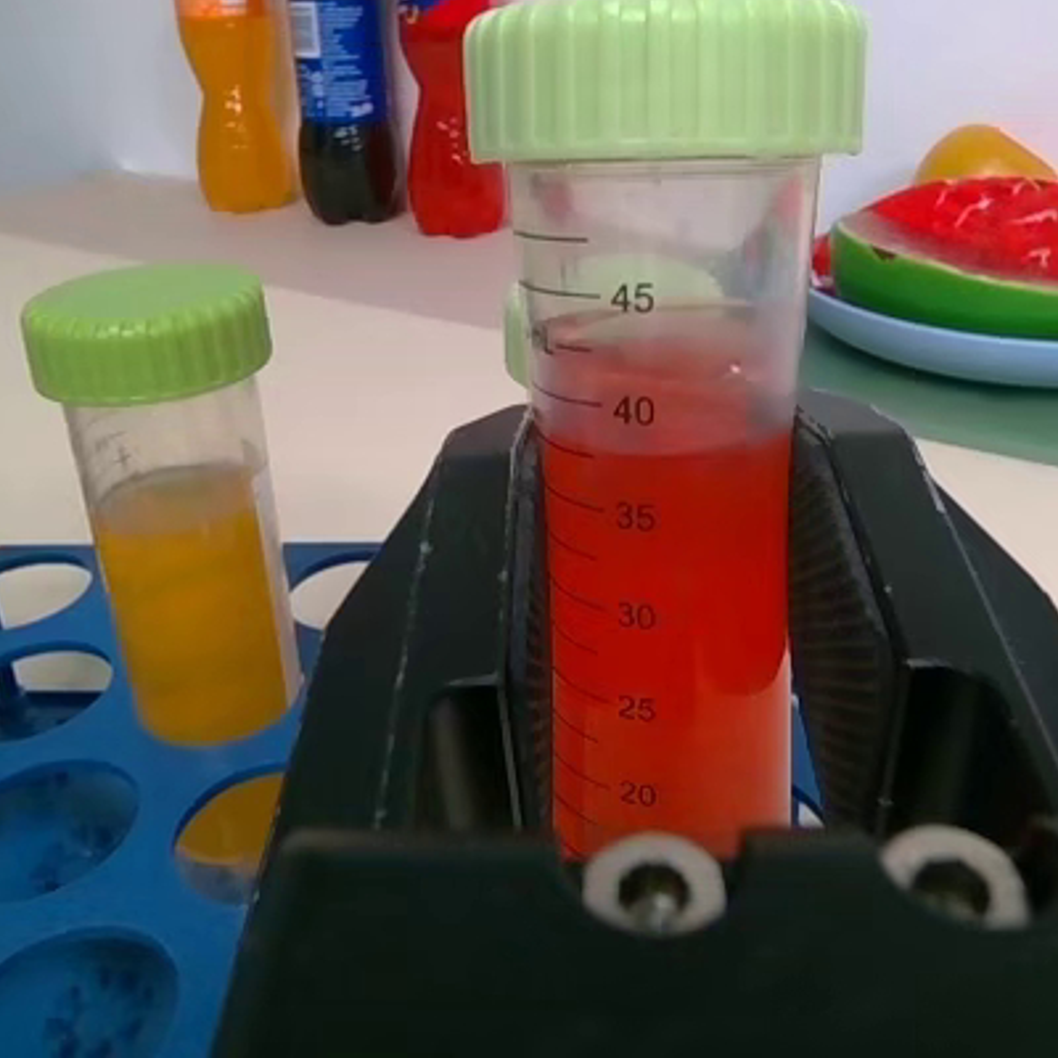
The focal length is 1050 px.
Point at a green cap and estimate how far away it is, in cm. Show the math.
Location: (144, 331)
Edges: (26, 354), (266, 314)
Span in pixels = sqrt((266 - 26)^2 + (354 - 314)^2) = 243 px
Real span ≈ 3.4 cm
Depth = focal length * real span / span in pixels = 1050 * 3.4 / 243 = 14.7 cm
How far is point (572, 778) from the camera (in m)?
0.105
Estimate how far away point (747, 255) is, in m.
0.084
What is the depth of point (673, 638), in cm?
9.4
